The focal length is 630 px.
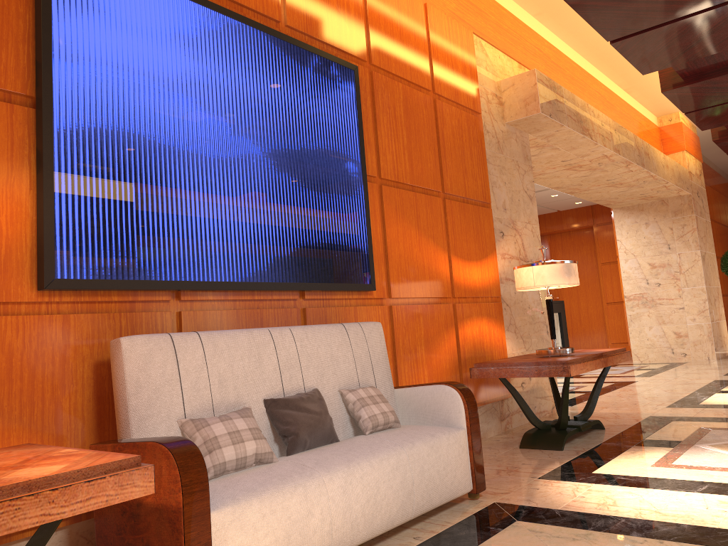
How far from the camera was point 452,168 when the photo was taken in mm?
4955

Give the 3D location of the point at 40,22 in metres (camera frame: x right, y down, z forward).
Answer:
(-1.27, -0.88, 2.47)

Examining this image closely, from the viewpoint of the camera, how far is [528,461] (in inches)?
155

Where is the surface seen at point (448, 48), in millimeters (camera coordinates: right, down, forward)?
(701, -1643, 5198)

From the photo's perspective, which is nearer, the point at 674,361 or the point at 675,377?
the point at 675,377

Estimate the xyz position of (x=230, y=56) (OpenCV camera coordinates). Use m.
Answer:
(-0.68, -0.98, 3.22)

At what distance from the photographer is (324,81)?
3.78 metres

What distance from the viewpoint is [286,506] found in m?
2.19

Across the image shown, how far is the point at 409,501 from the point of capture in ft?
8.87

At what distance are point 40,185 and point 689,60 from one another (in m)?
6.07

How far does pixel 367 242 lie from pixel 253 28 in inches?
54.8

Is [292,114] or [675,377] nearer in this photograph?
[292,114]

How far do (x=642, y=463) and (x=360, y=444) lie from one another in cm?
193

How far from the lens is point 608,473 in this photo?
11.5ft

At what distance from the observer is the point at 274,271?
3.24 meters

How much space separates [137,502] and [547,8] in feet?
21.2

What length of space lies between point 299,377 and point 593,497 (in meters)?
1.55

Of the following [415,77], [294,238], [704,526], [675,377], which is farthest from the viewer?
[675,377]

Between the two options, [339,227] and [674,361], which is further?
[674,361]

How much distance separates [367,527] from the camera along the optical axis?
97.8 inches

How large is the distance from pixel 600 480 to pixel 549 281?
1439 mm

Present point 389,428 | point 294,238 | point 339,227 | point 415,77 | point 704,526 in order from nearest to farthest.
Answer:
point 704,526 → point 389,428 → point 294,238 → point 339,227 → point 415,77

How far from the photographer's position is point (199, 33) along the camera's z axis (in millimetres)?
3081
